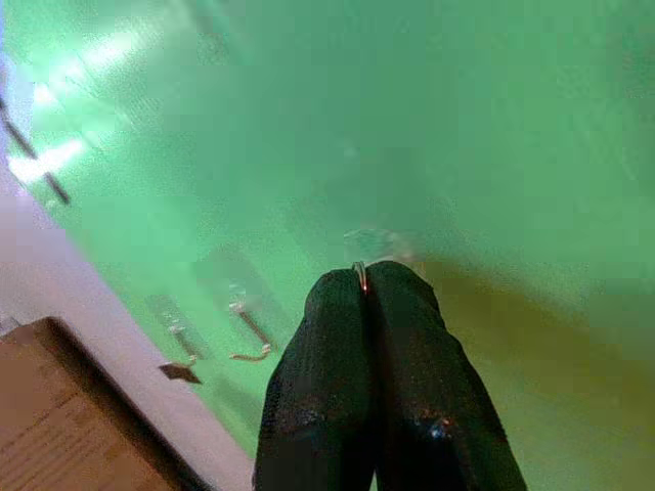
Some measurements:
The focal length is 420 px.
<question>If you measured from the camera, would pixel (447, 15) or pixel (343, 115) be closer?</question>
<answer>pixel (447, 15)</answer>
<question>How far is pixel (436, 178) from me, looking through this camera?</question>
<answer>about 9 centimetres</answer>
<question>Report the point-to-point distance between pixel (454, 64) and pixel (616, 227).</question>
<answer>about 4 centimetres</answer>
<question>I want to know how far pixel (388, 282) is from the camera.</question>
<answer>about 9 centimetres</answer>
